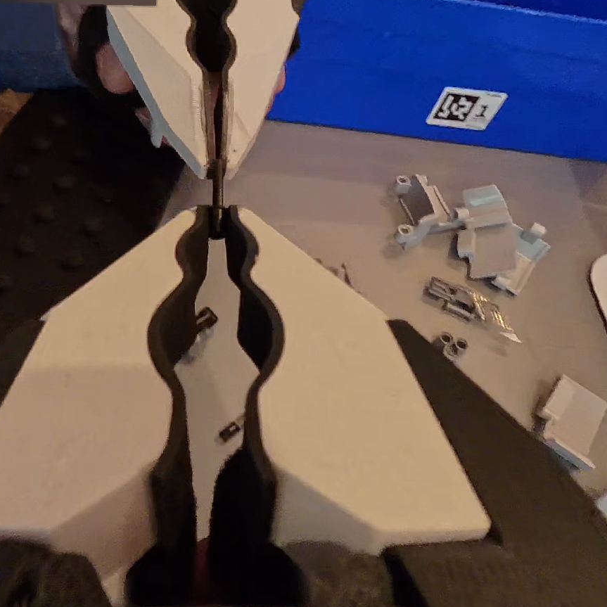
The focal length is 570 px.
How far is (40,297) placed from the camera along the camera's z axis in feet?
0.77

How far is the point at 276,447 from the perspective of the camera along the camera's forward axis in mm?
75

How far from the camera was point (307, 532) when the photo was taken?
0.07 meters

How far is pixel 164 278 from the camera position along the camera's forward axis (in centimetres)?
10.1

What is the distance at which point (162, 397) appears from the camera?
7.9 centimetres

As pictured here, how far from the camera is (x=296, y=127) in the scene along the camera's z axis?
37.3cm

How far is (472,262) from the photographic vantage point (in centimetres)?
33.8

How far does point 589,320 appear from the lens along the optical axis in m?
0.34
